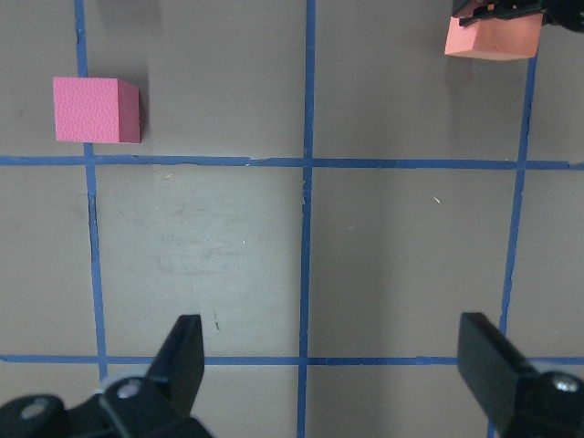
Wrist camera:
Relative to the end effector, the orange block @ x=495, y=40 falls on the right.
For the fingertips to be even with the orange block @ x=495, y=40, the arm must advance twenty-seven centimetres.
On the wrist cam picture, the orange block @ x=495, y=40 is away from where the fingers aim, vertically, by fifteen centimetres up.
